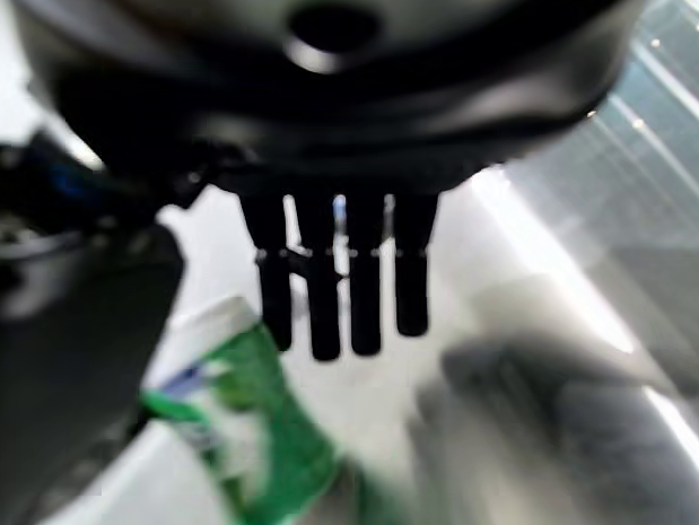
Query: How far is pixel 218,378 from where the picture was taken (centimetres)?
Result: 12.8cm
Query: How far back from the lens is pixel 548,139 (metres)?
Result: 0.059m
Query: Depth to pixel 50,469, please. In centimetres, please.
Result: 6.6cm
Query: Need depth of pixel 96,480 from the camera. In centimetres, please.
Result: 7.7cm
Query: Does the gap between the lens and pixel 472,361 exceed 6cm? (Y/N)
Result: Y
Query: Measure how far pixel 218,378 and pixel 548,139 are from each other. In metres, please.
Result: 0.127m
